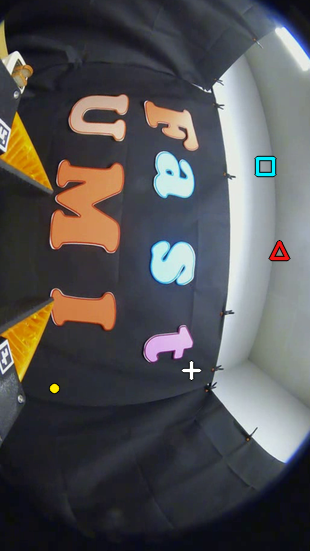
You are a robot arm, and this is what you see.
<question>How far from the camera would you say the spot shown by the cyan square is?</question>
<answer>About 1218 mm from the camera.</answer>
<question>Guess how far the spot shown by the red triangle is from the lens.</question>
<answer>Depth: 1530 mm.</answer>
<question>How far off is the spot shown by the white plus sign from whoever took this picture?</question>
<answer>1063 mm, roughly.</answer>
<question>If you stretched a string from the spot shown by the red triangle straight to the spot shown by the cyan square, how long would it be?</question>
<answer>Roughly 786 mm.</answer>
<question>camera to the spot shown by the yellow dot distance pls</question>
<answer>Maybe 716 mm.</answer>
